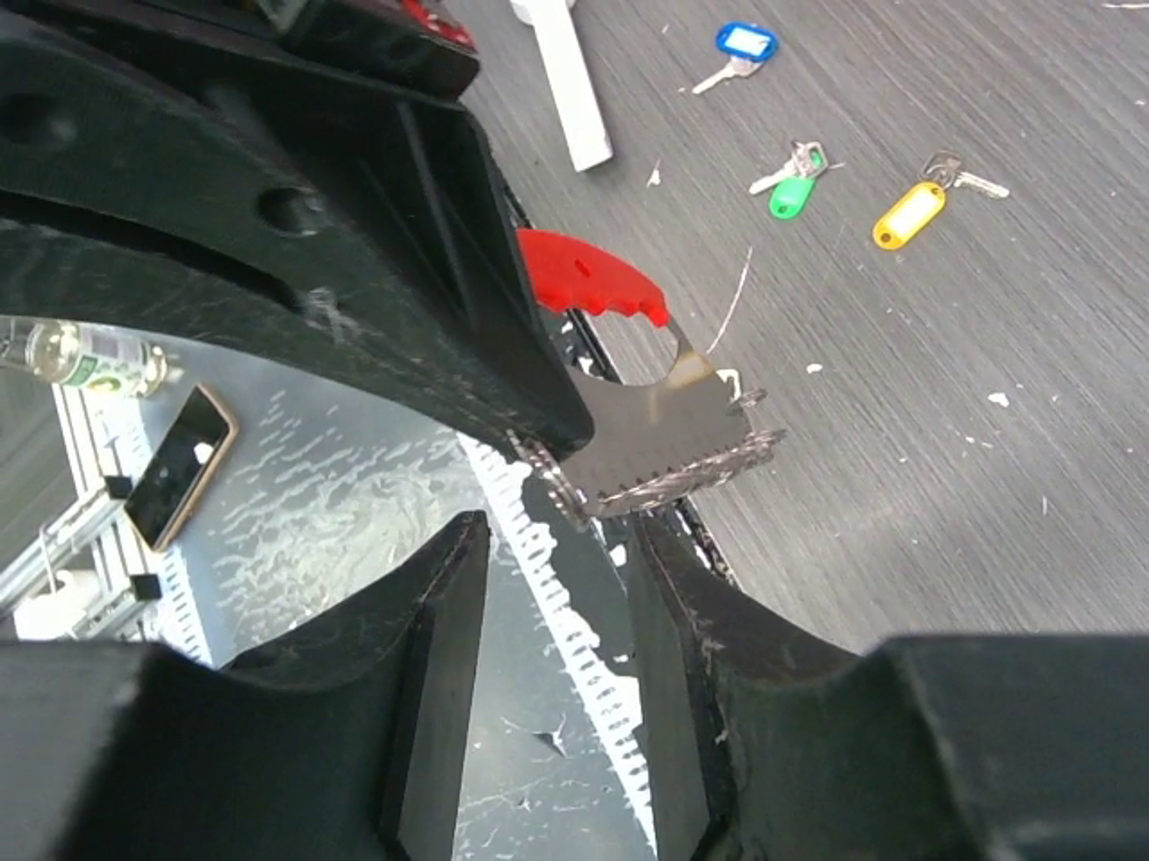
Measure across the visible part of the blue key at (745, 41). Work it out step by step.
Physical size: about 4.5 cm
Opposite edges: (718, 34), (776, 49)
Apparent size = sqrt((776 - 718)^2 + (49 - 34)^2) = 60 px
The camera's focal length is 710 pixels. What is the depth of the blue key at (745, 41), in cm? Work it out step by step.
Distance = focal length * physical size / apparent size = 710 * 4.5 / 60 = 53.2 cm
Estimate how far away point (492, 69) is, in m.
0.607
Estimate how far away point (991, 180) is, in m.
0.427
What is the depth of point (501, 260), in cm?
15.9
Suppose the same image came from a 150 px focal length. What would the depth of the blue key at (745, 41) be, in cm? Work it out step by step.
Distance = focal length * physical size / apparent size = 150 * 4.5 / 60 = 11.2 cm
